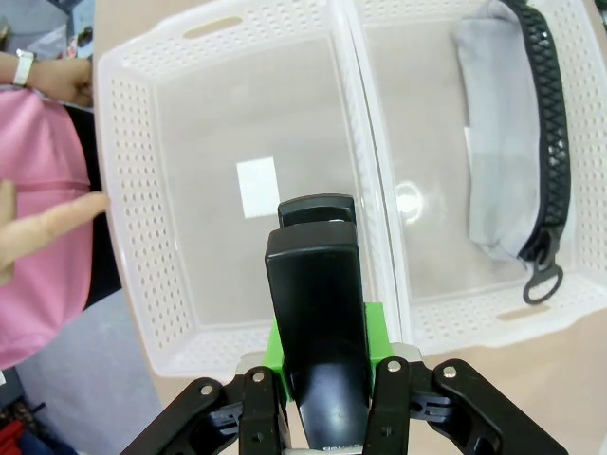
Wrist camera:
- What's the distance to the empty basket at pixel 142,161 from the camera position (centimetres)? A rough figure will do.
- 29cm
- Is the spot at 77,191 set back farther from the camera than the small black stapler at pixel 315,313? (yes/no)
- yes
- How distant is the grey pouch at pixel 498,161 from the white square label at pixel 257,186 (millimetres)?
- 222mm
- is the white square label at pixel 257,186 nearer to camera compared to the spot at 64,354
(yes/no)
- yes
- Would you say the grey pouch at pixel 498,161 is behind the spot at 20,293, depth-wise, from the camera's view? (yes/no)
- no
